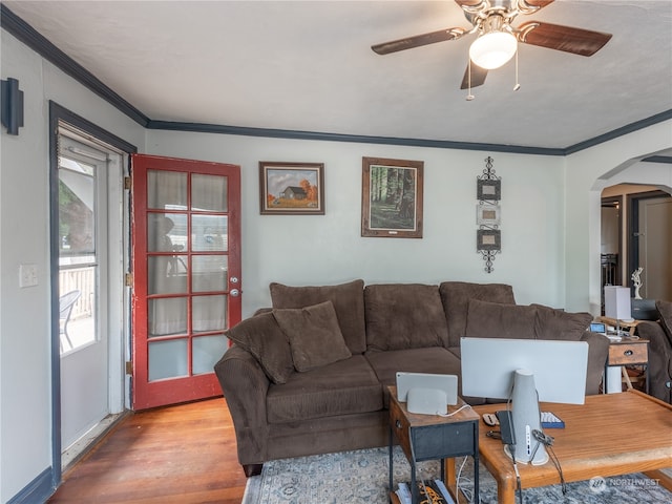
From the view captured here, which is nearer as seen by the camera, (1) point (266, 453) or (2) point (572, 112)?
(1) point (266, 453)

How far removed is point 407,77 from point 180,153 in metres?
2.08

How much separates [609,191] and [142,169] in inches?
246

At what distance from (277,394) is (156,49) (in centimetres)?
209

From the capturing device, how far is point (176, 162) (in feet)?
8.49

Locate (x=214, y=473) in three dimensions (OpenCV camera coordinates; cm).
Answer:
(-71, 129, 183)

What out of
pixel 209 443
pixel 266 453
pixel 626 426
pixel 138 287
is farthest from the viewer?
pixel 138 287

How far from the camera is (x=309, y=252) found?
3.09 meters

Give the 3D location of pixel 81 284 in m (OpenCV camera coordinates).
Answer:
(-1.83, 0.23, 2.25)

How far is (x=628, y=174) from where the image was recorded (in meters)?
3.61

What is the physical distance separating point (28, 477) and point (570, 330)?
3282mm

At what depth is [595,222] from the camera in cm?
325

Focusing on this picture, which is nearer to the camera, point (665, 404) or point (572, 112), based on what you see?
point (665, 404)

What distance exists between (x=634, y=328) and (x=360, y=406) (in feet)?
8.81

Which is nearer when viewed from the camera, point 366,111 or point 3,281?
point 3,281

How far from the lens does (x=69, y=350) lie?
6.89ft

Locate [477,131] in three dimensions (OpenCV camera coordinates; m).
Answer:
(1.36, -1.15, 3.00)

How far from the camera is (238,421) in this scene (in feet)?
5.79

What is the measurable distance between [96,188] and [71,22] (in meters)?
1.18

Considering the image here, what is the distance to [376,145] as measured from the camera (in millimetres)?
3170

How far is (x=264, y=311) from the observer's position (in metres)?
2.52

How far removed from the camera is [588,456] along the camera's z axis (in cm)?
121

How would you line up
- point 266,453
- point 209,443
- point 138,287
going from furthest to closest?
point 138,287
point 209,443
point 266,453
